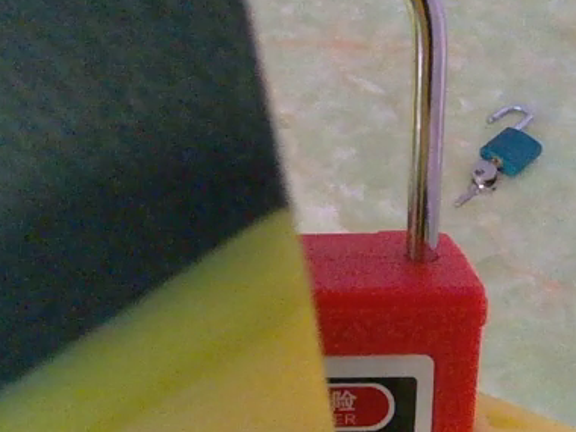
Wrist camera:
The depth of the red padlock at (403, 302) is 2.6 in.
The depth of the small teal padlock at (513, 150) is 12.9 in.
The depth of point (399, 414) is 2.7 in.
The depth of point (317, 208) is 13.1 in.
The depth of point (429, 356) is 2.6 in.
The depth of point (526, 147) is 12.9 in.
